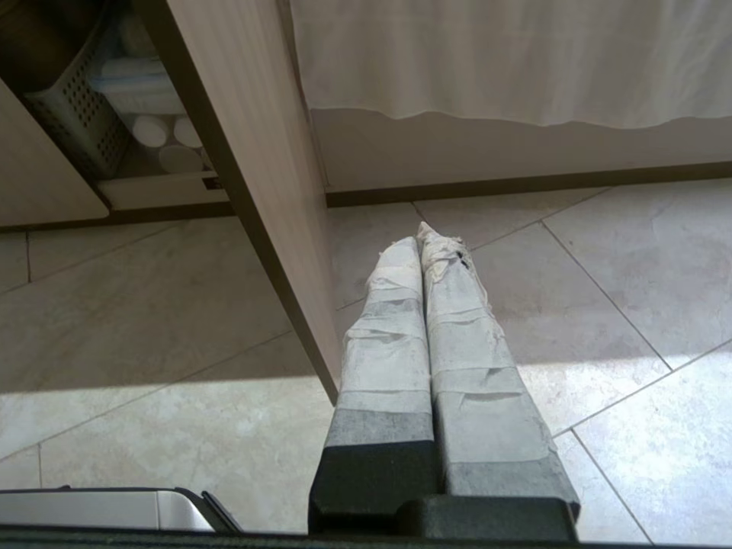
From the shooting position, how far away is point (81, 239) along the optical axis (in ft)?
3.342

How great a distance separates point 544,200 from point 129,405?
82.2 centimetres

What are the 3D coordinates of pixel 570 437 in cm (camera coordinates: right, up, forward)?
(29.5, -23.5, 70.1)

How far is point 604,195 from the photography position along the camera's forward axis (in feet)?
3.091

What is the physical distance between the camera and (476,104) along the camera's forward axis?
0.764 m

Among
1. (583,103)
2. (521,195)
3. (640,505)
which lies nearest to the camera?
(640,505)

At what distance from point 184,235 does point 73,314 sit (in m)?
0.243

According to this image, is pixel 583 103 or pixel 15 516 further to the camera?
pixel 583 103

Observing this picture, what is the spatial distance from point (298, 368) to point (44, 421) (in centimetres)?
41.3

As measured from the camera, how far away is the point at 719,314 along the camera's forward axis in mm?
784

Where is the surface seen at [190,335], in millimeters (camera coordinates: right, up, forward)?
(-302, -105, 861)

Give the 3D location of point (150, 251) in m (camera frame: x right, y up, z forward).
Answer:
(-0.421, 0.045, 0.981)

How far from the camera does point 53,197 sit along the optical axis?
0.925 metres

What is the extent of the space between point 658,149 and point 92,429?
1.063 meters

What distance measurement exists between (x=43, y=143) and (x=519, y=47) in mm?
758

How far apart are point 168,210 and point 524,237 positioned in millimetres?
699

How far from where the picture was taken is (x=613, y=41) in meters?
0.678

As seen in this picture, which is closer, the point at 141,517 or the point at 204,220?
the point at 141,517

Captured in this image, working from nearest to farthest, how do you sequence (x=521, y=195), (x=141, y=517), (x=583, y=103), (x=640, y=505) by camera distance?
(x=141, y=517), (x=640, y=505), (x=583, y=103), (x=521, y=195)

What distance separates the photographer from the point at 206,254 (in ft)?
3.151

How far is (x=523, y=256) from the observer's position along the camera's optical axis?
0.882m

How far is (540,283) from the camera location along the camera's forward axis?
847 millimetres

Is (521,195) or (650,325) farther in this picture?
(521,195)
